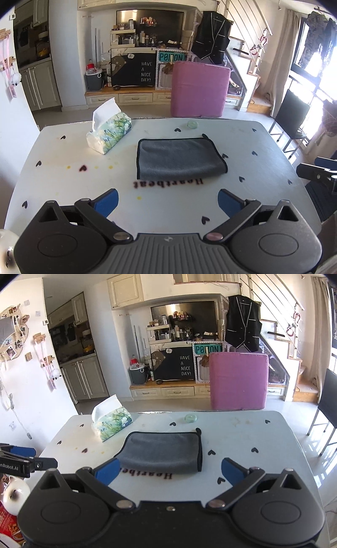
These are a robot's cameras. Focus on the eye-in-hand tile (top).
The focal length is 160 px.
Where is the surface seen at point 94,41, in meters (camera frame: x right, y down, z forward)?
(-1.094, -1.670, 1.715)

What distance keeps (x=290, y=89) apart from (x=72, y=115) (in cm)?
373.5

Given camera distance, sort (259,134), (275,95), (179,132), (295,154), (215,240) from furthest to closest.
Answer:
(275,95)
(295,154)
(259,134)
(179,132)
(215,240)

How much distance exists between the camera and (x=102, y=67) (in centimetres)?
197.7

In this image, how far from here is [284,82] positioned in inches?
80.14

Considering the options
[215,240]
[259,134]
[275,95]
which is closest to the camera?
[215,240]

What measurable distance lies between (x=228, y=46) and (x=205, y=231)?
2.16 metres

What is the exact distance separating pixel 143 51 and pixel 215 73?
95.4 centimetres

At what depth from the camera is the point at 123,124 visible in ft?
1.87

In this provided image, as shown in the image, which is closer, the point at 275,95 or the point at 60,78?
the point at 60,78

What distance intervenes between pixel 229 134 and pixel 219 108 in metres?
1.57

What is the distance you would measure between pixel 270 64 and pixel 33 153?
137.69 inches

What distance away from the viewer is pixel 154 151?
54.9 centimetres

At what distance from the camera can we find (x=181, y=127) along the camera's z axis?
2.244 ft

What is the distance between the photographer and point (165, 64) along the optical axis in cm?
178.8

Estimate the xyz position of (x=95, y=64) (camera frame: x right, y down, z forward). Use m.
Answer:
(-1.109, -1.370, 1.939)

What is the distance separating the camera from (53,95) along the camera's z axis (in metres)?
1.81

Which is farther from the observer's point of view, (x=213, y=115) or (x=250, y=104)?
(x=250, y=104)

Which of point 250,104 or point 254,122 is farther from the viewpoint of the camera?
point 250,104

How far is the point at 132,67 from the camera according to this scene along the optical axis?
1.83 m

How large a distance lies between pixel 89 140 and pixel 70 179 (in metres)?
0.15

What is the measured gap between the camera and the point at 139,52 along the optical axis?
5.540 ft

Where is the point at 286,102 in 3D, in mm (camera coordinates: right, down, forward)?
(1389, -601, 1378)
